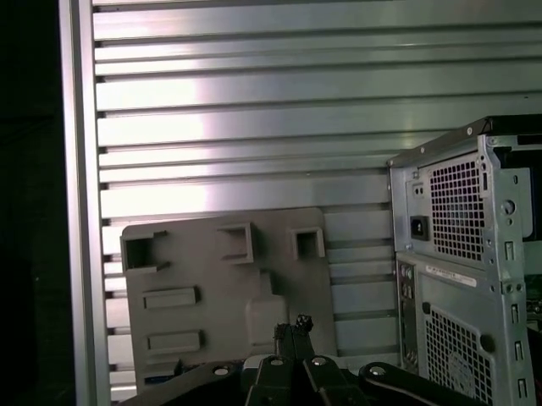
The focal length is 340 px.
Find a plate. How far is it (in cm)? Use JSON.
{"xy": [224, 288], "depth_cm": 35.9}
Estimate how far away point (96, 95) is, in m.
0.37
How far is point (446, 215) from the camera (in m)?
0.28
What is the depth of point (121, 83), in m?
0.37
